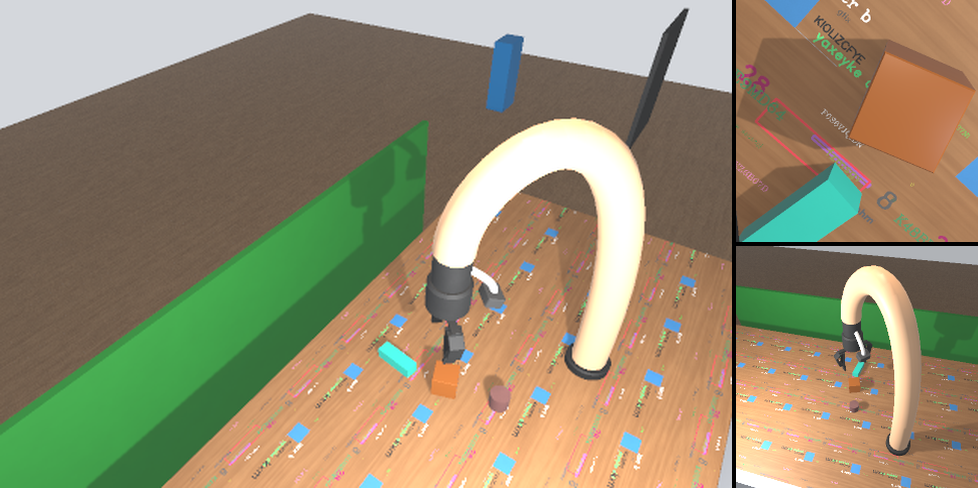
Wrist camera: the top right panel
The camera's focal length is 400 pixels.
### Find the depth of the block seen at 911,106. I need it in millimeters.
About 203 millimeters from the camera.

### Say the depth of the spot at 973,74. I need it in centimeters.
About 24.3 centimeters.

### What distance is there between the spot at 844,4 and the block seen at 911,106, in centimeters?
8.1 centimeters

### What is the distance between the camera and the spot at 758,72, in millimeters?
It's roughly 259 millimeters from the lens.

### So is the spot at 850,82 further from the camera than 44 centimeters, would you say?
nope

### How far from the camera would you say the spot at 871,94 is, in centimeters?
It's about 20.3 centimeters away.

